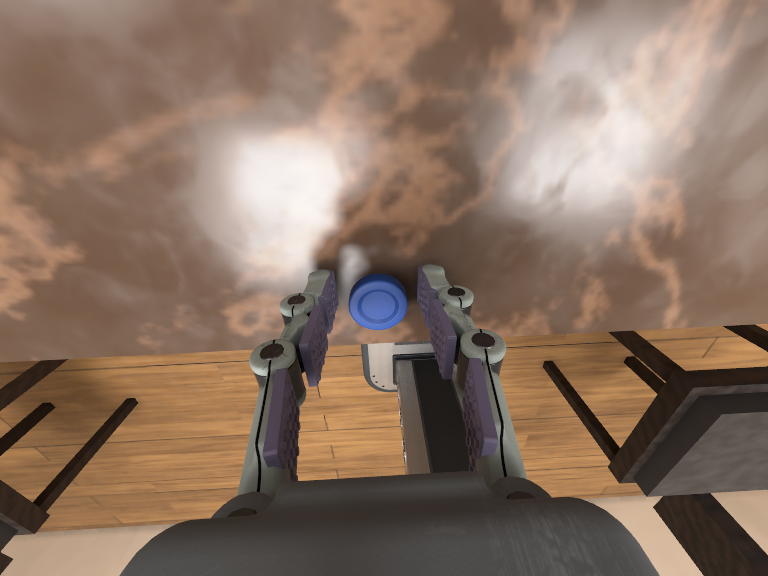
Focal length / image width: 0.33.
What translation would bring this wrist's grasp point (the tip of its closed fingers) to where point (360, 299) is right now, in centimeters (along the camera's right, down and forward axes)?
(-0.9, -0.1, 0.7)

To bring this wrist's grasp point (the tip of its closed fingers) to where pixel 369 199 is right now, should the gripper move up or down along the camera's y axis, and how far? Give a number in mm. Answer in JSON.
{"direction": "up", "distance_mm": 49}

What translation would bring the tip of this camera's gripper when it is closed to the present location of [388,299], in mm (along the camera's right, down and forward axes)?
(6, -1, 10)

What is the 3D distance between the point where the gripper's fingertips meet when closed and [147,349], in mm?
151

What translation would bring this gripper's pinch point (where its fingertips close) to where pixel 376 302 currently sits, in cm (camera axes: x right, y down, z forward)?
(-0.1, 0.1, 1.0)

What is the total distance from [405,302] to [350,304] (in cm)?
3.0

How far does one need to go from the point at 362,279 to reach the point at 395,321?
0.099 feet

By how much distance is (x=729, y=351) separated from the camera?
127.5 centimetres

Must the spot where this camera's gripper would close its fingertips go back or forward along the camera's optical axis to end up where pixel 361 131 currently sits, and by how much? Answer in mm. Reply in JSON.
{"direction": "back", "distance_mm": 22}

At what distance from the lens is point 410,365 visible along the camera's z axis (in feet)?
2.762

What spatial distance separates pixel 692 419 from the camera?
2.229 feet

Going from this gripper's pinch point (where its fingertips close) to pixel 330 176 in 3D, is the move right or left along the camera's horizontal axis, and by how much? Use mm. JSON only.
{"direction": "left", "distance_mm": 21}

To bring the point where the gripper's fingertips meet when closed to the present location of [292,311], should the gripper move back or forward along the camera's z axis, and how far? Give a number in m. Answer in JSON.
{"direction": "back", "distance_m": 0.024}

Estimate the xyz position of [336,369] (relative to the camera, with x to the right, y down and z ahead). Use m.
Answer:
(-0.212, 0.364, 1.236)

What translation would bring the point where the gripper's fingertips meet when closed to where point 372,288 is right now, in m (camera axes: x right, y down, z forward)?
(-0.003, -0.007, 0.004)

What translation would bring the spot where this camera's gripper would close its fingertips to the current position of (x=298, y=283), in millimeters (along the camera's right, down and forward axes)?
(-44, -10, 13)

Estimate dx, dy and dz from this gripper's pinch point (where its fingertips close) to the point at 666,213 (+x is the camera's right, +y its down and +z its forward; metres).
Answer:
(0.147, -0.045, 0.001)

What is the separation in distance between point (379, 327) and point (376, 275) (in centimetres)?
3.1

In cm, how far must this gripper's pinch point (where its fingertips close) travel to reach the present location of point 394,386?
86.9

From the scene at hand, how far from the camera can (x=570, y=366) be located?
128.4cm
